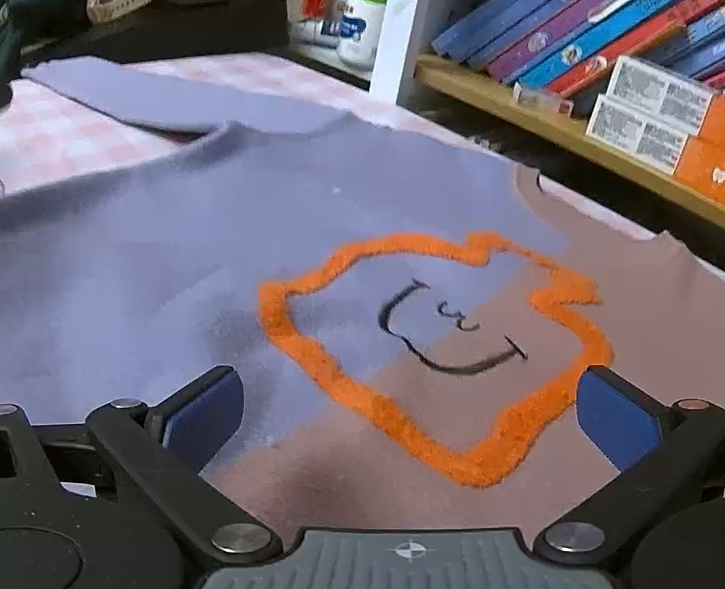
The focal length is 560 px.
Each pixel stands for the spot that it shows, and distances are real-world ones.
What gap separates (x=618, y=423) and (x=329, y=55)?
67.9 centimetres

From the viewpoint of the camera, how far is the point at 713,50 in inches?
15.78

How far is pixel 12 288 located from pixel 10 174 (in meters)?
0.14

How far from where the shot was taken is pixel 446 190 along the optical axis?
0.37 meters

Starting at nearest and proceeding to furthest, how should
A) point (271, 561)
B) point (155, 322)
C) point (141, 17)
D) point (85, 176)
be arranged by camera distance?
point (271, 561) < point (155, 322) < point (85, 176) < point (141, 17)

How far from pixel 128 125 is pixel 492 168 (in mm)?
286

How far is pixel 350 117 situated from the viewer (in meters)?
0.45

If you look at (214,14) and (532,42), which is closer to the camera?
(532,42)

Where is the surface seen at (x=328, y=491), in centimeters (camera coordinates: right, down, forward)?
(-1.2, 6.4, 17.6)

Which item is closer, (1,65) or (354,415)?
(354,415)

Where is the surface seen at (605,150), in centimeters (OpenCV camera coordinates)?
(20.6, -12.0, 44.0)

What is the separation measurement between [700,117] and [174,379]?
42.5 centimetres

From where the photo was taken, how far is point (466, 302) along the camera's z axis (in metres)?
0.28

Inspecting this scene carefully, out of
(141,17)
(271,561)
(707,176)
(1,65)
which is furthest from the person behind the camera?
(141,17)

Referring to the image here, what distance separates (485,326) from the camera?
263 mm

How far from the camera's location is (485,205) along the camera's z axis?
0.36 m

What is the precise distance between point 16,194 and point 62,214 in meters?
0.03

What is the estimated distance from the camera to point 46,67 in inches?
18.39

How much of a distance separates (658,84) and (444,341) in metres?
0.32

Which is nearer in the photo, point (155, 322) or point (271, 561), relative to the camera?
point (271, 561)

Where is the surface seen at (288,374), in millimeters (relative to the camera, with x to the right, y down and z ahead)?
(-29, 31, 217)

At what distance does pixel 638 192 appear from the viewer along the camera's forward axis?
0.47m

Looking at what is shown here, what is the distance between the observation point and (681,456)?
0.230ft
